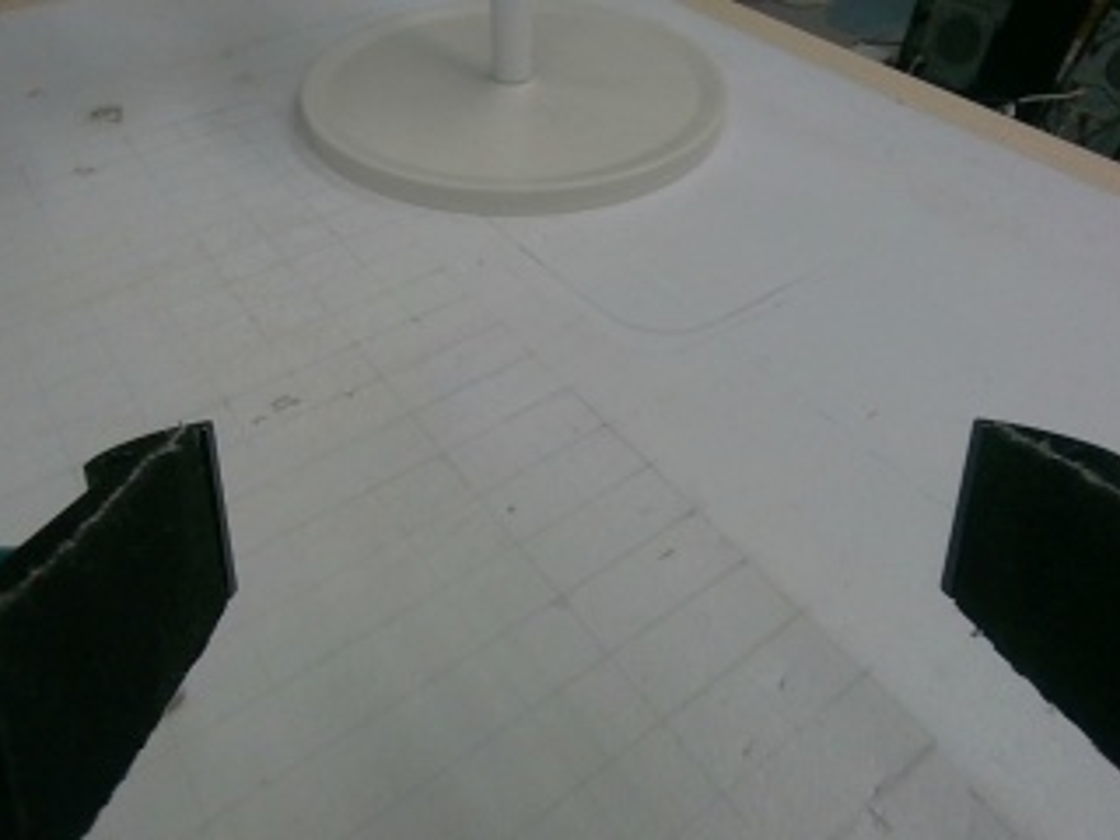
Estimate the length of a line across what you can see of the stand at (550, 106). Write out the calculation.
Physical size ≈ 19.9 cm
Edge pixels: (299, 106), (726, 106)
Size in pixels = 726 - 299 = 427 px
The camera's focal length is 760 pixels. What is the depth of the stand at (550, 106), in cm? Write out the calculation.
Depth = focal length × physical size / size in pixels = 760 × 19.9 / 427 = 35.4 cm
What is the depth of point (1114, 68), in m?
1.15
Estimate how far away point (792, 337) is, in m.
0.26
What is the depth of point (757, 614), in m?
0.19
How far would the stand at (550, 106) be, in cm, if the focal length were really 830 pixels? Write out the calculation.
Depth = focal length × physical size / size in pixels = 830 × 19.9 / 427 = 38.7 cm
